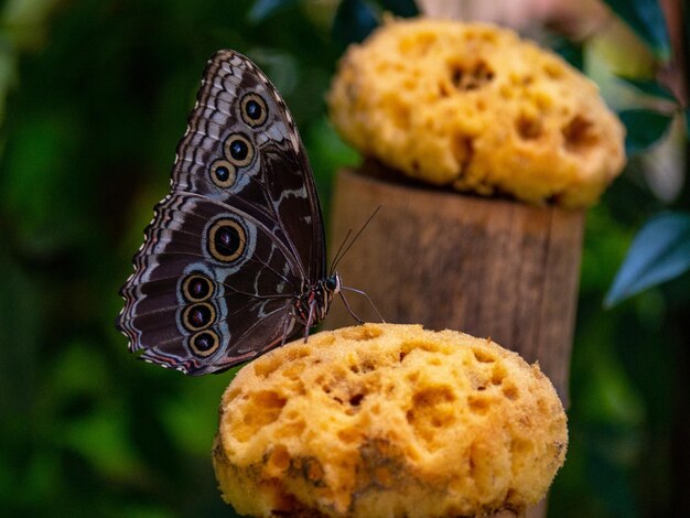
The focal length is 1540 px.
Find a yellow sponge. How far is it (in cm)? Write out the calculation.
Location: (476, 111)
Edge pixels: (337, 72), (624, 158)
Size in the image = √((624 − 337)² + (158 − 72)²) = 300 px
Physical size ≈ 9.9 cm
Depth = focal length × physical size ÷ size in the image = 1540 × 9.9 ÷ 300 = 50.8 cm
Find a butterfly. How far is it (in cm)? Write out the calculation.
Location: (230, 234)
Edge pixels: (206, 373), (259, 71)
Size in the image = √((259 − 206)² + (373 − 71)²) = 307 px
Physical size ≈ 8.7 cm
Depth = focal length × physical size ÷ size in the image = 1540 × 8.7 ÷ 307 = 43.6 cm
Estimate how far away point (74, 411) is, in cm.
65.6
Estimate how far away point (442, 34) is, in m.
0.531
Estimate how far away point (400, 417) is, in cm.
37.5
